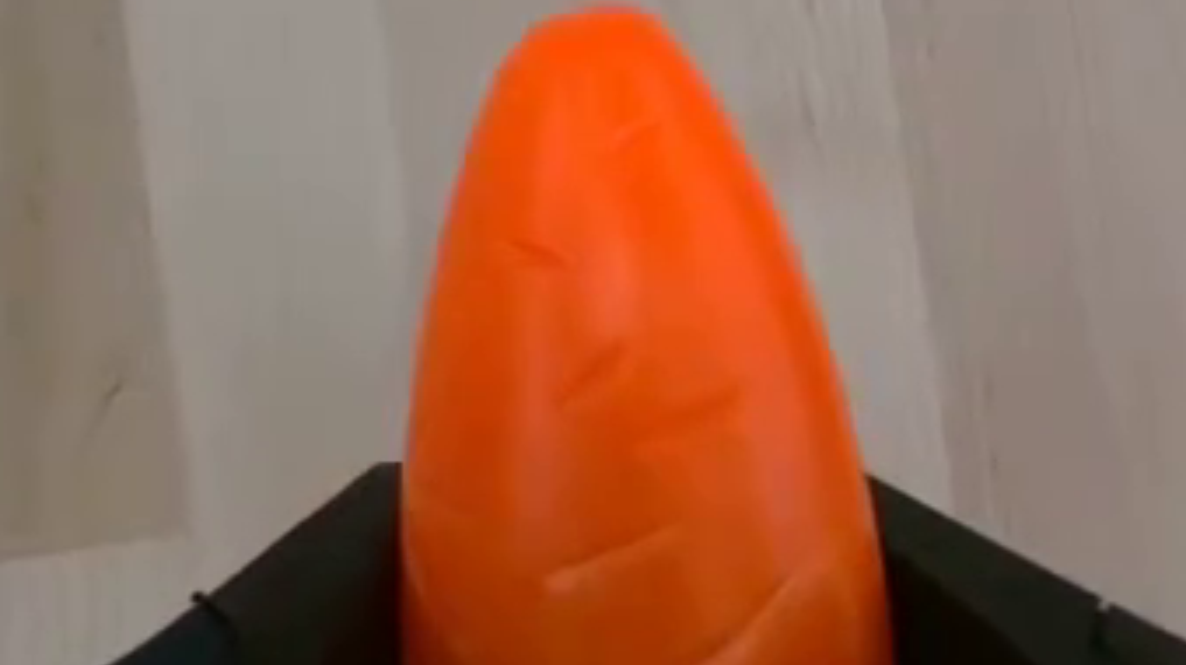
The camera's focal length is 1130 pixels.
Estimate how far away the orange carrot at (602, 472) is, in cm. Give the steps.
Actual size ~ 3.6 cm
Endpoints: (404, 472), (862, 472)
Size in the image = 862 - 404 = 458 px
Depth = focal length * actual size / size in the image = 1130 * 3.6 / 458 = 8.9 cm
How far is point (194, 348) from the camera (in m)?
0.218
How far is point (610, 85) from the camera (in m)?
0.091
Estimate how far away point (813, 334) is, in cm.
8.9
